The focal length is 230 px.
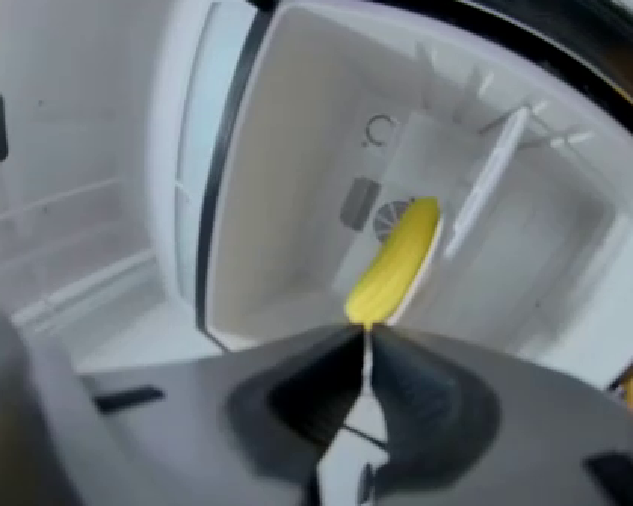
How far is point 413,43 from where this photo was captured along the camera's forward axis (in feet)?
0.316

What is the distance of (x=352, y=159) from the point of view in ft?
1.068

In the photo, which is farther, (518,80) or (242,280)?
(242,280)

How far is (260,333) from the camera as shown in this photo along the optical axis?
0.312 m

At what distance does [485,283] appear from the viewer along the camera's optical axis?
29.2cm

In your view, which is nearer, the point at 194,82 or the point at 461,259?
the point at 461,259

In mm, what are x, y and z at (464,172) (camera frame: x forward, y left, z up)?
(246, -194, 103)

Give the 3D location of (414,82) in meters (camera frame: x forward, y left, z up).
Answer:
(0.158, -0.084, 0.155)

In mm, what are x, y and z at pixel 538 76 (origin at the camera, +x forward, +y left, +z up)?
(62, -117, 93)

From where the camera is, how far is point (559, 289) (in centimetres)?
19.9

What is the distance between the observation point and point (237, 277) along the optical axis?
278 mm

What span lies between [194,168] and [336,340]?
4.750 ft

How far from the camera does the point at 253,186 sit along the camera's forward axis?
0.703ft

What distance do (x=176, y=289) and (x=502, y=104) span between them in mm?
2394

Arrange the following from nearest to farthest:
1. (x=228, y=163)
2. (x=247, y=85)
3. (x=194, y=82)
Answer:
(x=247, y=85) → (x=228, y=163) → (x=194, y=82)

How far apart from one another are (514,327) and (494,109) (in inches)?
12.65

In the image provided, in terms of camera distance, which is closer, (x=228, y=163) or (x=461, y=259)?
(x=228, y=163)

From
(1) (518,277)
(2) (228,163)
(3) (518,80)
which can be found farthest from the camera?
(1) (518,277)

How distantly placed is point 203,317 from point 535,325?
0.444 m

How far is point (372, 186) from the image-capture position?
32.7 cm

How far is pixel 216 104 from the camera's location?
975mm

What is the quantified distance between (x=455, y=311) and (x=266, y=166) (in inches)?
14.02

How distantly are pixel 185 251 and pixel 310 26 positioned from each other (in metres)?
1.807
